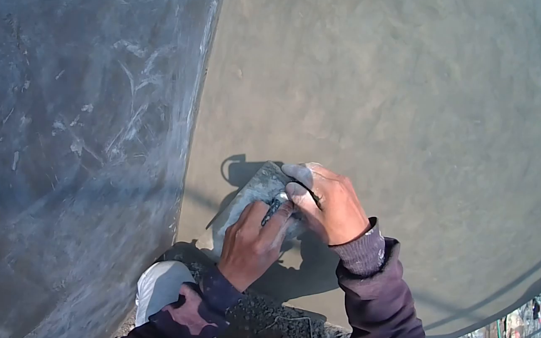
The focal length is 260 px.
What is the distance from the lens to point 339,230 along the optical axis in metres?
0.270

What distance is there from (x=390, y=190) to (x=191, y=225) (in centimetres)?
56.6

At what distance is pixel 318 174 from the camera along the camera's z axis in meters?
0.296

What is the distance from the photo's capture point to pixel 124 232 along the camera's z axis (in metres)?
0.383

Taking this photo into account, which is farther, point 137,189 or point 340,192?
point 137,189

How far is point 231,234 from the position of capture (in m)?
0.321

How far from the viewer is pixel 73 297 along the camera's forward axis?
279mm

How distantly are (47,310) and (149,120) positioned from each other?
1.038ft

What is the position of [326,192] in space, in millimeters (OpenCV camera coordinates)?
(61, 25, 277)

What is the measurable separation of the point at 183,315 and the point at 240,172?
298 millimetres

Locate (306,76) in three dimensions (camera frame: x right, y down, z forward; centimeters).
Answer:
(5.5, -13.3, 35.4)

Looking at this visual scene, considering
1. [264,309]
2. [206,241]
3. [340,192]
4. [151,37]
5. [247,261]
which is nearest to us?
[151,37]

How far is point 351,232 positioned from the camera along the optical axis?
270 mm

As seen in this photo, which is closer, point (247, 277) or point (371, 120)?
point (247, 277)

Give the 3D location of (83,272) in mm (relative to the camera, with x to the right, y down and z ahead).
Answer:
(-276, 159, 290)

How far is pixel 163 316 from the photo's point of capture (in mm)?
289

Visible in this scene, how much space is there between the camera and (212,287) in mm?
310

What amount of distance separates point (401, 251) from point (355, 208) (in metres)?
0.322

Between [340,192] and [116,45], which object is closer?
[116,45]

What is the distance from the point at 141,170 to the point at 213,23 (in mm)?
244

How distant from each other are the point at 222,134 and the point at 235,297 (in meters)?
0.286

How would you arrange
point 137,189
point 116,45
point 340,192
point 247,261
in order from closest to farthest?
point 116,45 → point 340,192 → point 247,261 → point 137,189

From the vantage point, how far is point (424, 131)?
1.104 ft
